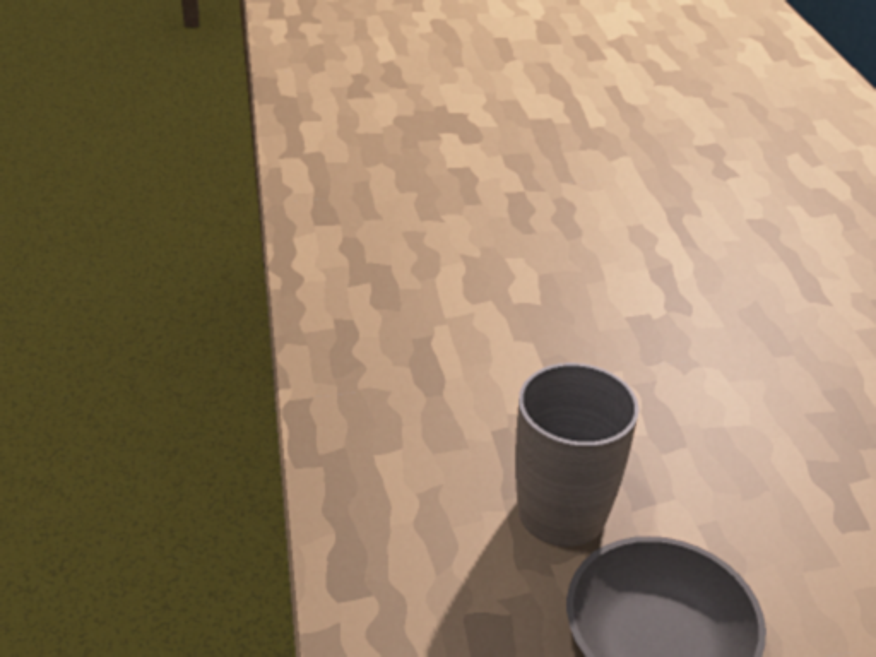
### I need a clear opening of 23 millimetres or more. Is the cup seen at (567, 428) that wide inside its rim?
yes

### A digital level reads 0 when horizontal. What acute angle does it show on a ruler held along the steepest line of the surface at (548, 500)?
86 degrees

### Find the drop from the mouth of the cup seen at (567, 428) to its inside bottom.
65 millimetres

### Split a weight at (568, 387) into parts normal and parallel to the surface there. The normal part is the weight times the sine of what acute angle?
1 degree

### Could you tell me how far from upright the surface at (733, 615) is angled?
44 degrees

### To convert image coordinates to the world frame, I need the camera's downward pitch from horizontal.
39 degrees

